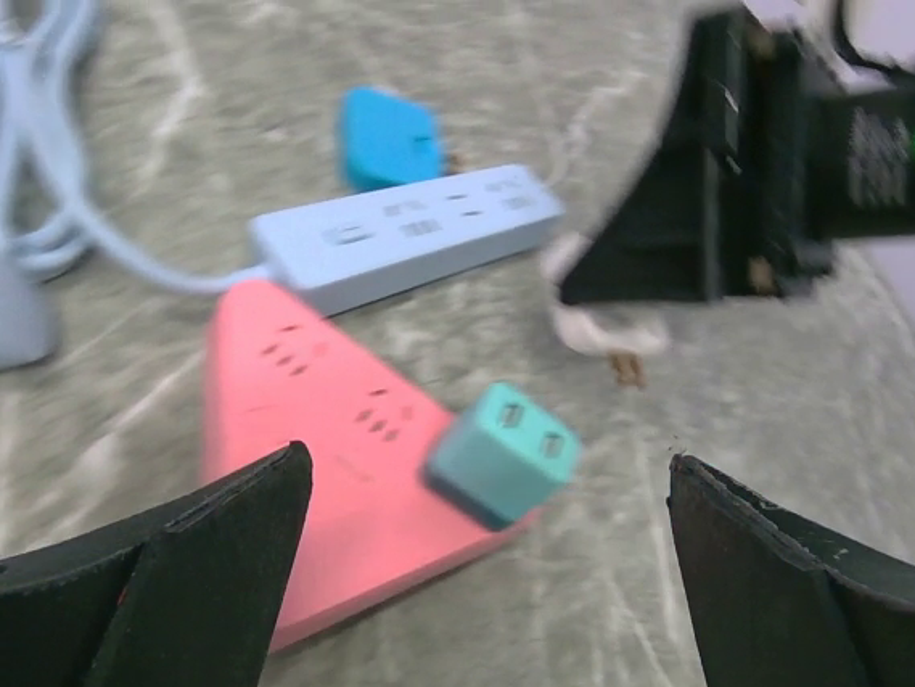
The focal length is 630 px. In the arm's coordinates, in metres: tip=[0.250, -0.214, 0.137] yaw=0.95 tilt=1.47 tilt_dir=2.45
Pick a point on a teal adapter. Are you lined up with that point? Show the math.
Teal adapter: pixel (502, 452)
Going straight down, the gripper lands at: (365, 558)
Gap right in the image ≈ 0.031 m
Gap up in the image ≈ 0.032 m
Image right, in the arm's axes = (cos(yaw), sin(yaw)) = (cos(0.95), sin(0.95)) = (0.582, 0.813)
Image up, in the arm's axes = (-sin(yaw), cos(yaw)) = (-0.813, 0.582)
Move = gap right × image right + gap up × image up = 0.031 × (0.582, 0.813) + 0.032 × (-0.813, 0.582) = (-0.008, 0.044) m
New position = tip + move = (0.250, -0.214) + (-0.008, 0.044) = (0.242, -0.170) m
Distance to move = √((-0.008)² + 0.044²) = 0.045 m
Lined up (within 0.02 m)? 0.045 ≥ 0.02, so no
